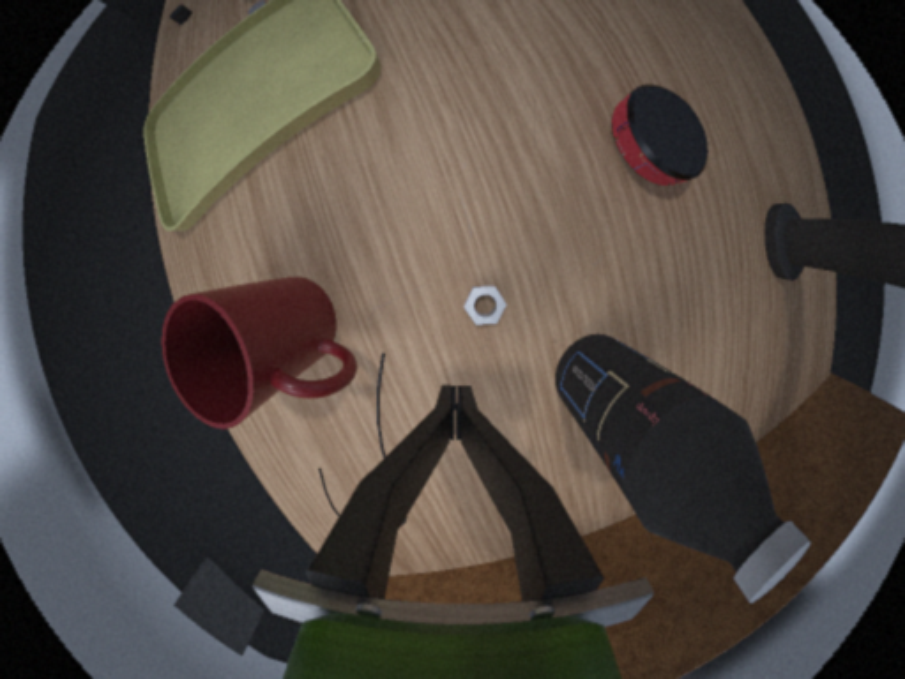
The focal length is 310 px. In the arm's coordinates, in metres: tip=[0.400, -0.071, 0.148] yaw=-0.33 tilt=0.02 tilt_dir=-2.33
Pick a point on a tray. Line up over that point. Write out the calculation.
Tray: pixel (251, 99)
Spot straight below the gripper: (456, 358)
Error right in the image ≈ -0.192 m
Error up in the image ≈ 0.237 m
Image right, in the arm's axes = (cos(yaw), sin(yaw)) = (cos(-0.33), sin(-0.33)) = (0.946, -0.324)
Image up, in the arm's axes = (-sin(yaw), cos(yaw)) = (0.324, 0.946)
Move = error right · image right + error up · image up = -0.192 · (0.946, -0.324) + 0.237 · (0.324, 0.946) = (-0.105, 0.286) m
New position = tip + move = (0.400, -0.071) + (-0.105, 0.286) = (0.295, 0.215) m
Length of the move = √((-0.105)² + 0.286²) = 0.305 m
Lined up before moving (within 0.02 m)? 0.305 ≥ 0.02, so no
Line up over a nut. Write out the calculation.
Nut: pixel (490, 317)
Spot straight below the gripper: (456, 358)
Error right in the image ≈ 0.023 m
Error up in the image ≈ 0.035 m
Image right, in the arm's axes = (cos(yaw), sin(yaw)) = (cos(-0.33), sin(-0.33)) = (0.946, -0.324)
Image up, in the arm's axes = (-sin(yaw), cos(yaw)) = (0.324, 0.946)
Move = error right · image right + error up · image up = 0.023 · (0.946, -0.324) + 0.035 · (0.324, 0.946) = (0.033, 0.026) m
New position = tip + move = (0.400, -0.071) + (0.033, 0.026) = (0.433, -0.045) m
Length of the move = √(0.033² + 0.026²) = 0.042 m
Lined up before moving (within 0.02 m)? 0.042 ≥ 0.02, so no
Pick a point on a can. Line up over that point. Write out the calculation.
Can: pixel (660, 135)
Spot straight below the gripper: (456, 358)
Error right in the image ≈ 0.146 m
Error up in the image ≈ 0.183 m
Image right, in the arm's axes = (cos(yaw), sin(yaw)) = (cos(-0.33), sin(-0.33)) = (0.946, -0.324)
Image up, in the arm's axes = (-sin(yaw), cos(yaw)) = (0.324, 0.946)
Move = error right · image right + error up · image up = 0.146 · (0.946, -0.324) + 0.183 · (0.324, 0.946) = (0.197, 0.126) m
New position = tip + move = (0.400, -0.071) + (0.197, 0.126) = (0.597, 0.055) m
Length of the move = √(0.197² + 0.126²) = 0.234 m
Lined up before moving (within 0.02 m)? 0.234 ≥ 0.02, so no
